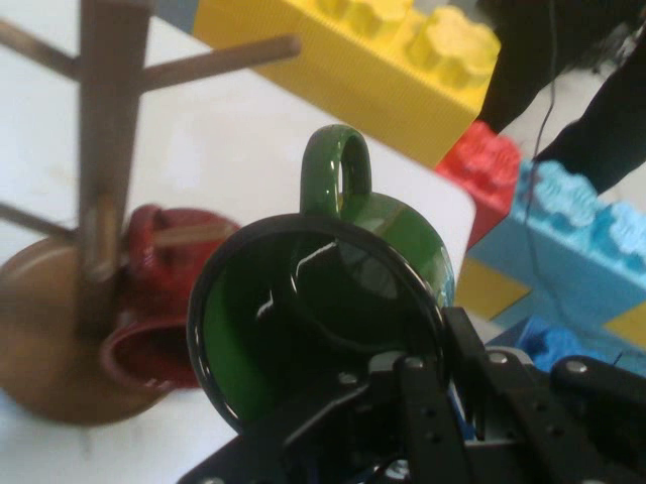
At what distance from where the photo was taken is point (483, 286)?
3.977 feet

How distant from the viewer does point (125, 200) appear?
0.958 feet

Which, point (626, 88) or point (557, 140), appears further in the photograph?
point (557, 140)

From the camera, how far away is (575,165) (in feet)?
3.82

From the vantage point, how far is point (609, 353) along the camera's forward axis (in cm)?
121.0

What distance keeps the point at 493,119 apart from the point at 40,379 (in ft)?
3.27

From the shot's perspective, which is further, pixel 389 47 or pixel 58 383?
pixel 389 47

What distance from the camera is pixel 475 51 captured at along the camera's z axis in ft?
2.99

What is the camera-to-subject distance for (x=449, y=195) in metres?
0.65

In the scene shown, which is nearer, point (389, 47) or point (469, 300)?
point (389, 47)

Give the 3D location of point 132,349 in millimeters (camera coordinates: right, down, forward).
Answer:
(-124, 70, 397)

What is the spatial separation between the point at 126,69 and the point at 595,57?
2276 mm

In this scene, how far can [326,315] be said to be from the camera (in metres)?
0.24

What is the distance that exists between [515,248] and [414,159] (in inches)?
10.03

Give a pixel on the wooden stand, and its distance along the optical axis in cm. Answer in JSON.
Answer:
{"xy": [101, 172], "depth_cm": 26.7}

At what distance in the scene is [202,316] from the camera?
0.655 ft

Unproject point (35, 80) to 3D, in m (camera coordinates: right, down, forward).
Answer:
(-0.252, -0.142, 0.541)

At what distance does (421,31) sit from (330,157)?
78.0 centimetres

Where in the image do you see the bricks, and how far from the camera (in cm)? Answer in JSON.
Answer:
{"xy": [404, 62], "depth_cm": 90.5}
